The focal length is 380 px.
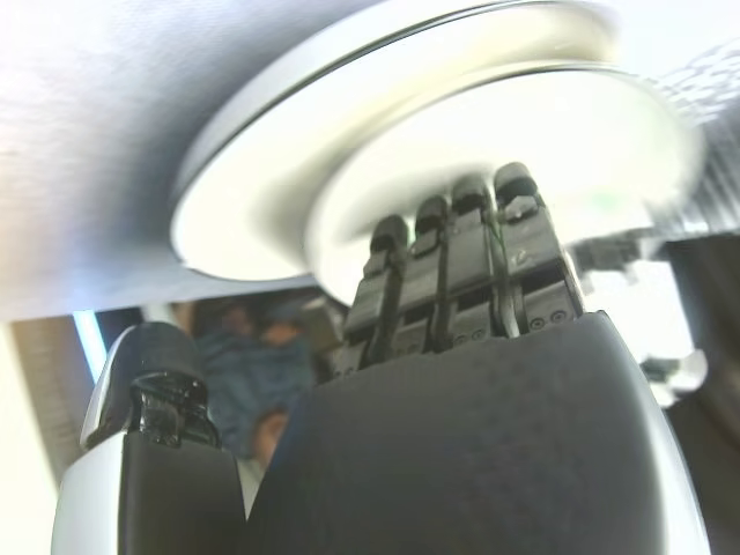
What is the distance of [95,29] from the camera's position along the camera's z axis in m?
0.088

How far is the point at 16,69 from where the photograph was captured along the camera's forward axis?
88 mm

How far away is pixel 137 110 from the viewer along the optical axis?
0.117 meters

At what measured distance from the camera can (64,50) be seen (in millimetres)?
89

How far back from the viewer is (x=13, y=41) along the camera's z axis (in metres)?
0.080

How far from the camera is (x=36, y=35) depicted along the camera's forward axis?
0.082m

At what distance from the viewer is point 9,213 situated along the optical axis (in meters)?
0.130

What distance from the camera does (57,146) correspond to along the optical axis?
11.6cm

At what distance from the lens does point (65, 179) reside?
13.0 cm

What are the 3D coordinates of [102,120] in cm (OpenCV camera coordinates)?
(-9.0, -5.3, 11.4)

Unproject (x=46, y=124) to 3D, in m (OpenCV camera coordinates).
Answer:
(-0.101, -0.049, 0.107)
